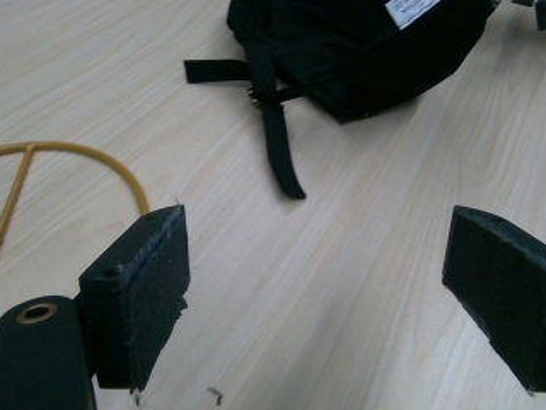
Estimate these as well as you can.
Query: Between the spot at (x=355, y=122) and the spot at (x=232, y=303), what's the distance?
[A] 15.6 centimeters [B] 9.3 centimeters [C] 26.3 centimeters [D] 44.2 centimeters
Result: [A] 15.6 centimeters
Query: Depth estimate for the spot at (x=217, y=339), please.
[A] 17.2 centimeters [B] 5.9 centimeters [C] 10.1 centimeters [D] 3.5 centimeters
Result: [A] 17.2 centimeters
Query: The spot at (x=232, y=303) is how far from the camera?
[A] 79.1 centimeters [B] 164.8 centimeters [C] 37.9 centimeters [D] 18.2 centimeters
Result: [D] 18.2 centimeters
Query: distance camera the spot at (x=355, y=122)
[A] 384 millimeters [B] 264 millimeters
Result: [B] 264 millimeters
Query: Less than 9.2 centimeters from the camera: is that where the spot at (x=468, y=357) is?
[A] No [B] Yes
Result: [A] No
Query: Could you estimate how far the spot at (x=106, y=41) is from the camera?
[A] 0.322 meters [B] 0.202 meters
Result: [A] 0.322 meters
